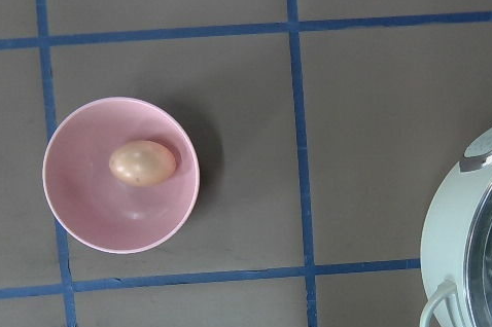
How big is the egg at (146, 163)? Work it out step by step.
Actual span ≈ 5.8 cm
Opposite edges: (109, 163), (175, 163)
Span in pixels = 175 - 109 = 66 px
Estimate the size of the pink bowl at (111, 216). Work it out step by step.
Actual span ≈ 13.4 cm
Opposite edges: (65, 120), (176, 231)
Span in pixels = √((176 - 65)² + (231 - 120)²) = 157 px
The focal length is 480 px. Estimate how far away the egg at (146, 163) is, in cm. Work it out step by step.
Depth = focal length · actual span / span in pixels = 480 · 5.8 / 66 = 42.2 cm
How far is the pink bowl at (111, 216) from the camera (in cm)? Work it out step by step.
Depth = focal length · actual span / span in pixels = 480 · 13.4 / 157 = 41.0 cm
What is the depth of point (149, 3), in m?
0.457
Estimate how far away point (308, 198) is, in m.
0.473
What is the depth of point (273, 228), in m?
0.474
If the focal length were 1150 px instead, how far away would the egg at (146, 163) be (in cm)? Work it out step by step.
Depth = focal length · actual span / span in pixels = 1150 · 5.8 / 66 = 101.1 cm
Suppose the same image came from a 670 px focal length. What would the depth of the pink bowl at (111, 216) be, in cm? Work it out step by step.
Depth = focal length · actual span / span in pixels = 670 · 13.4 / 157 = 57.2 cm
